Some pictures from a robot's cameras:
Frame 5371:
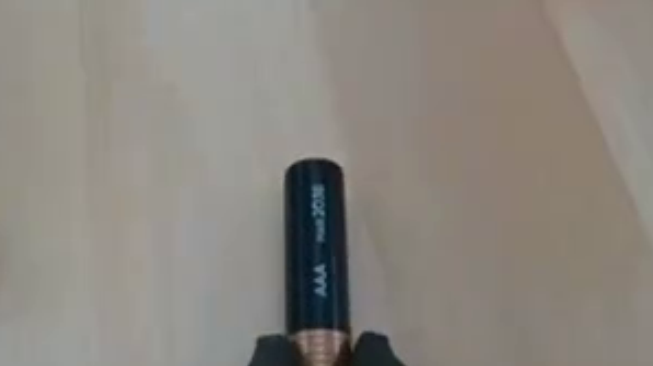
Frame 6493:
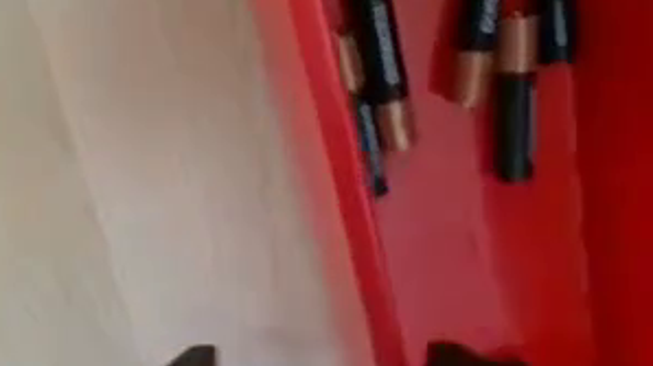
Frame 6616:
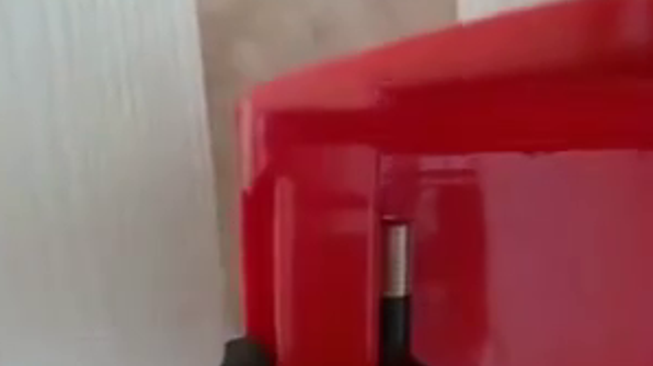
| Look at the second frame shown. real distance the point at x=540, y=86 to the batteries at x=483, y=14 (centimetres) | 2.8 |
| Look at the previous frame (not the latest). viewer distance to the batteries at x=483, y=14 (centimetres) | 18.6 |
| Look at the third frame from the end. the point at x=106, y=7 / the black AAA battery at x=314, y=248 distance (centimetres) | 6.6 |
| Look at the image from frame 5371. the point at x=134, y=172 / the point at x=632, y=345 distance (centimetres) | 8.7 |
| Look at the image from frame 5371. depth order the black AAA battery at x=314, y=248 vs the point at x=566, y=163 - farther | point at x=566, y=163 |
